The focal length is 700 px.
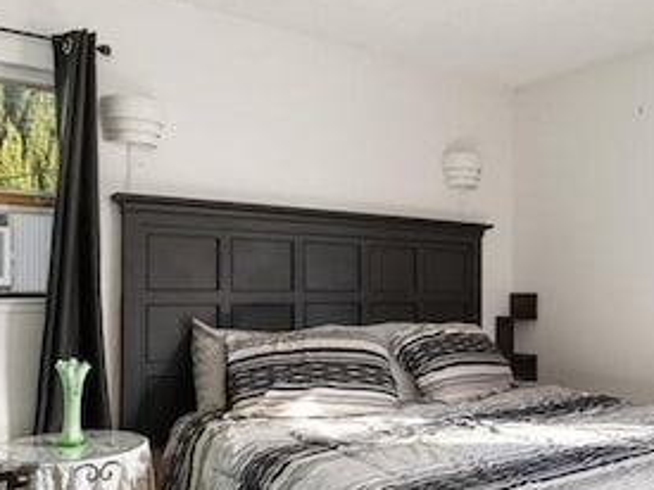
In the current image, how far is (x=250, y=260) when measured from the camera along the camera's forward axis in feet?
11.1

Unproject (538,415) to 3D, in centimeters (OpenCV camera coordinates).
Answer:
(86, 69, 274)

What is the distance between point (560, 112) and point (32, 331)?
2997 mm

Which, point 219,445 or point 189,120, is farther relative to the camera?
point 189,120

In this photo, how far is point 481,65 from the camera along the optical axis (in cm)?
400

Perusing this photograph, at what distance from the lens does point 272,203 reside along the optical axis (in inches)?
138

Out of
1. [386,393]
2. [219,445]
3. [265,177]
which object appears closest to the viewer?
[219,445]

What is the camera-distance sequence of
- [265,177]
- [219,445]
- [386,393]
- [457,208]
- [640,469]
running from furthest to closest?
1. [457,208]
2. [265,177]
3. [386,393]
4. [219,445]
5. [640,469]

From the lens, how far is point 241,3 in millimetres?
3338

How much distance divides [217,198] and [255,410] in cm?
109

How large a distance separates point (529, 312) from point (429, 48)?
165 centimetres

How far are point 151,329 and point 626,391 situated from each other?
2431 millimetres

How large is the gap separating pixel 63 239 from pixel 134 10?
3.57ft

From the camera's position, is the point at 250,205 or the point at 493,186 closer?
the point at 250,205

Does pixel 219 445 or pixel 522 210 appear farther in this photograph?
pixel 522 210

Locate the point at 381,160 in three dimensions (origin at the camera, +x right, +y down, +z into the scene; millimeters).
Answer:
(317, -456, 3885)

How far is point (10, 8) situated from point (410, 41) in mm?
1816

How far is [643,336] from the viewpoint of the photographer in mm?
3511

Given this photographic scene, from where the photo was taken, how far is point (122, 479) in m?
2.47

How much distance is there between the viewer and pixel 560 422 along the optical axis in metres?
2.59

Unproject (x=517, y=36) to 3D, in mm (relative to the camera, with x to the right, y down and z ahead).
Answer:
(974, -1045, 3541)

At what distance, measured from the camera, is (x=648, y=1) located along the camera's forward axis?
3053 millimetres

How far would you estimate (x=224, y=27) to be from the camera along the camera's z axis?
3458 mm
